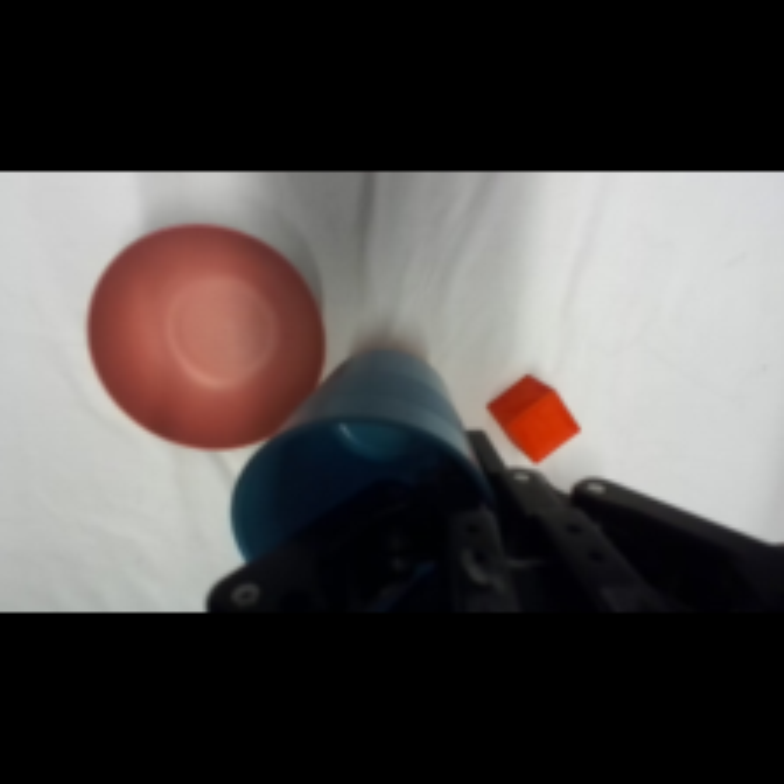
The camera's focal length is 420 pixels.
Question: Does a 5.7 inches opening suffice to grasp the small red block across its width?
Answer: Yes.

